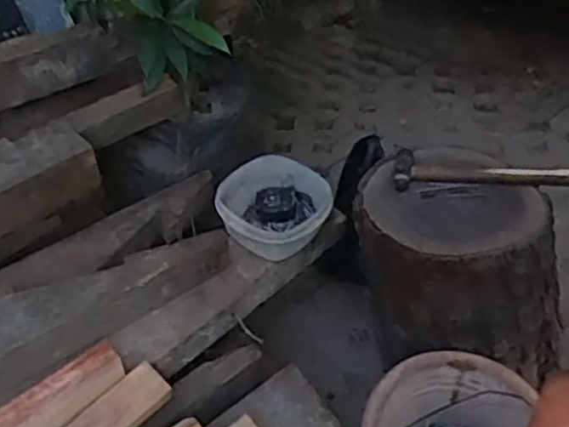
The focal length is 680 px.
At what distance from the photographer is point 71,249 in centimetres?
114.6

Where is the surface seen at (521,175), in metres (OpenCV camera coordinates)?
(0.344, -0.055, 0.992)

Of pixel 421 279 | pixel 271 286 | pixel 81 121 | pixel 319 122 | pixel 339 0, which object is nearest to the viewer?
pixel 421 279

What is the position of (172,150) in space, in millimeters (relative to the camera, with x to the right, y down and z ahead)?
(-226, -126, 1365)

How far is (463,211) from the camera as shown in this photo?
0.981m

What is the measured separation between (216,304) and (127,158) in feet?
1.411

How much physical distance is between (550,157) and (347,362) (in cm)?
79.4

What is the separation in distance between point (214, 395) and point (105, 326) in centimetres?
18.8

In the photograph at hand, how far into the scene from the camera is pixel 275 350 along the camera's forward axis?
1218mm

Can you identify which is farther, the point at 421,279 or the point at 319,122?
the point at 319,122

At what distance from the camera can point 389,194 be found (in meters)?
1.007

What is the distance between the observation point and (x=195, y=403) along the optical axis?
977 mm

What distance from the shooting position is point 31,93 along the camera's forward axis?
1190 millimetres

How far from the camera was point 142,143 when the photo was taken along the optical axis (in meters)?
1.317

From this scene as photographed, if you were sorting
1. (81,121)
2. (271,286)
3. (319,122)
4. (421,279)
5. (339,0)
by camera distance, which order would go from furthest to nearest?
(339,0), (319,122), (81,121), (271,286), (421,279)

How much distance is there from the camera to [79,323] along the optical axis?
37.03 inches

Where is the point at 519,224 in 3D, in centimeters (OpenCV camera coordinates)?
(32.6, 1.6, 95.0)

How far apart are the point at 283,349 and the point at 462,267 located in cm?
42.7

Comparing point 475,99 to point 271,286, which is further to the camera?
point 475,99

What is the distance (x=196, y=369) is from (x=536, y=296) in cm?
50.6

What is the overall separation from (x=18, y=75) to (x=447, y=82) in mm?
1251

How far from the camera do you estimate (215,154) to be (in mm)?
1473

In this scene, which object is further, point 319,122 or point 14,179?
point 319,122
